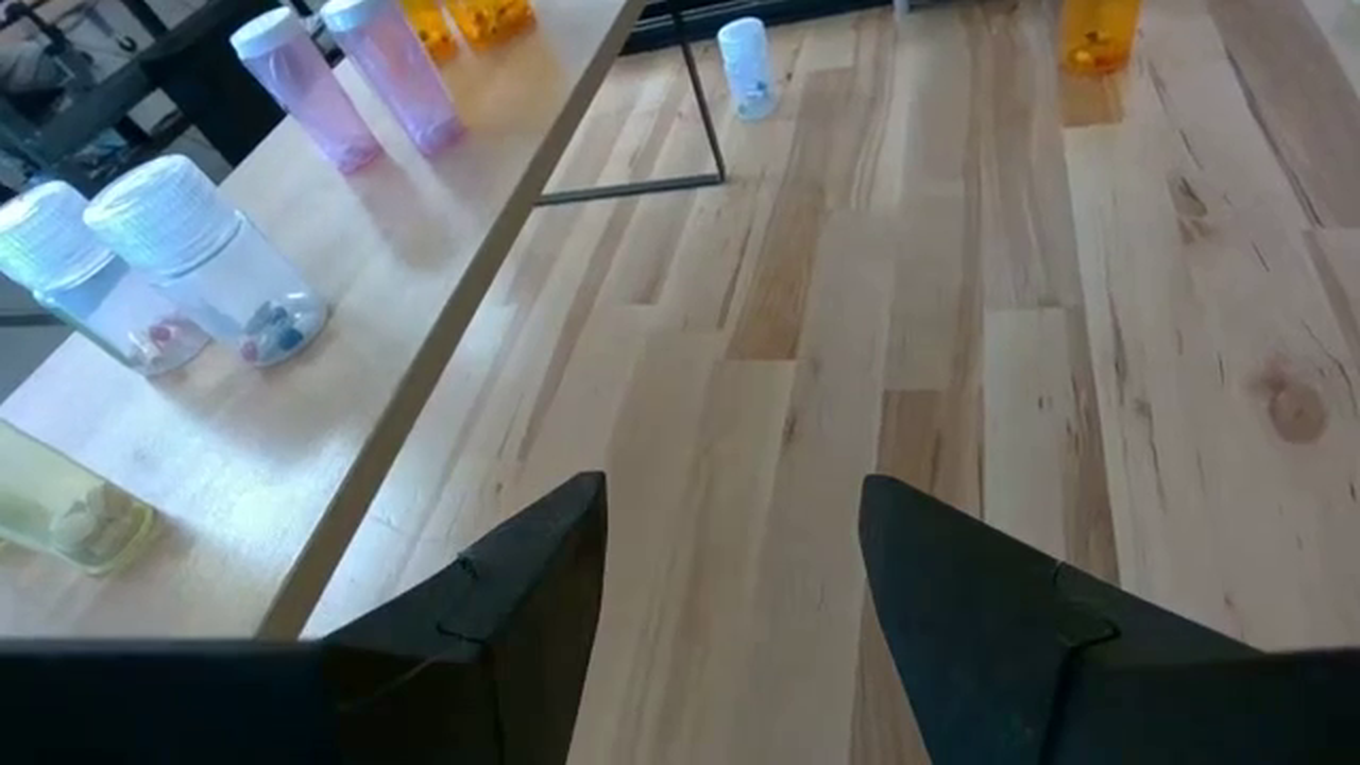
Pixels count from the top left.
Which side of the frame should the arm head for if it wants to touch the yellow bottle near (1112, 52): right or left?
right

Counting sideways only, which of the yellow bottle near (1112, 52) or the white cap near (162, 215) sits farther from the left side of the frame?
the yellow bottle

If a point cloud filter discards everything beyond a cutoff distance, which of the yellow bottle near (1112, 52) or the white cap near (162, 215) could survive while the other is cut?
the white cap

